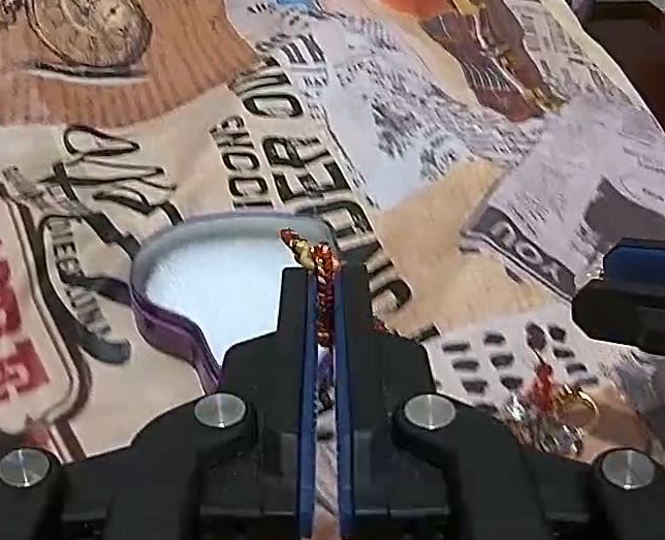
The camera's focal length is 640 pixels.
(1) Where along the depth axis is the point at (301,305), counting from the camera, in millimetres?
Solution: 113
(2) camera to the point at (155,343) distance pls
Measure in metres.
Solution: 0.288
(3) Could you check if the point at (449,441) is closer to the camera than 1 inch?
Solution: no
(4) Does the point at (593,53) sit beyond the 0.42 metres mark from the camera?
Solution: yes
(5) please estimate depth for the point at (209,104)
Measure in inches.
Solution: 18.1
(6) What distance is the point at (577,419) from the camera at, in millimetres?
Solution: 249
